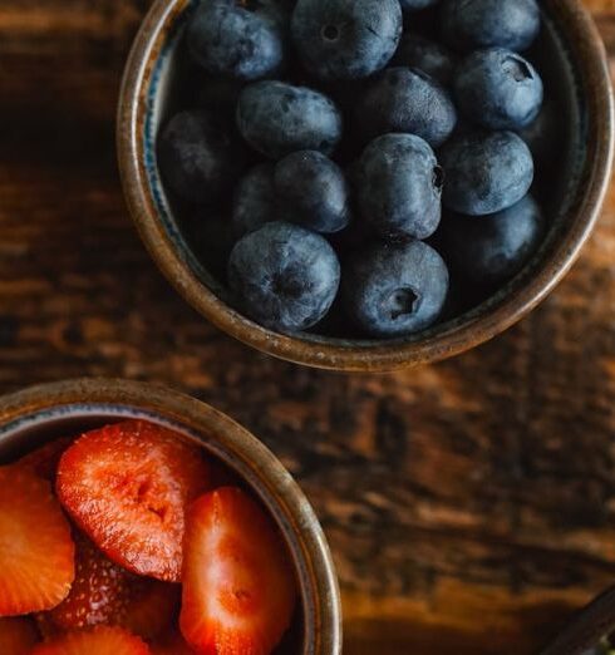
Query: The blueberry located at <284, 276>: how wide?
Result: 1.6 cm
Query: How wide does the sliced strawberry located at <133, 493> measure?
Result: 2.2 cm
